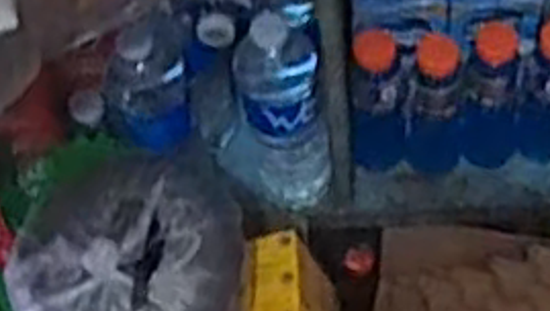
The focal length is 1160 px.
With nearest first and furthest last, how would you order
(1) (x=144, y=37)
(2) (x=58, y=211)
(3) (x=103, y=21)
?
1. (3) (x=103, y=21)
2. (2) (x=58, y=211)
3. (1) (x=144, y=37)

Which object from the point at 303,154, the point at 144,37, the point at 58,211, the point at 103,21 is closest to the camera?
the point at 103,21

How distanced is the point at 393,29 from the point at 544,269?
300 mm

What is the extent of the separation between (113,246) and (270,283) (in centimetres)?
16.7

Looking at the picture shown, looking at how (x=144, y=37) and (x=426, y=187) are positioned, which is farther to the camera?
(x=426, y=187)

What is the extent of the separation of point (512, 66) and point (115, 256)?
0.43m

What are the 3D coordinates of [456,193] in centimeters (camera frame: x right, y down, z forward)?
(19.2, 4.0, 121.8)

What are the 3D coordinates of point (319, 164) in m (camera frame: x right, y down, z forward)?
(0.045, 0.009, 1.153)

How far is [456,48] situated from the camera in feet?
3.59

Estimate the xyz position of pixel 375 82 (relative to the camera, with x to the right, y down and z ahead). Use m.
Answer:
(0.093, -0.067, 1.079)

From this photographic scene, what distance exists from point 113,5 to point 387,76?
349mm

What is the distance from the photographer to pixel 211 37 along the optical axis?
1014 millimetres

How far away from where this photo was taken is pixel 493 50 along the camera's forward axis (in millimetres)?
1089

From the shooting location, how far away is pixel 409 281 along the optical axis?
1.28 m

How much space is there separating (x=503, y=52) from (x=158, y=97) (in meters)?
0.33

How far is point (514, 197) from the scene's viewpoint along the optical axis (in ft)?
3.96

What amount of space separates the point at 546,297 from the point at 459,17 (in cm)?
30.5

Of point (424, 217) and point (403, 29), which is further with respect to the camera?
point (424, 217)

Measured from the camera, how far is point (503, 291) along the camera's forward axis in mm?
1200

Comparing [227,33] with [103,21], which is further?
[227,33]

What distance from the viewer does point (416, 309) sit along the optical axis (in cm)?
126.5

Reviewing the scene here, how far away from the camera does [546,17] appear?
1.09 metres

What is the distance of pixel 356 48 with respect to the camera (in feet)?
3.60
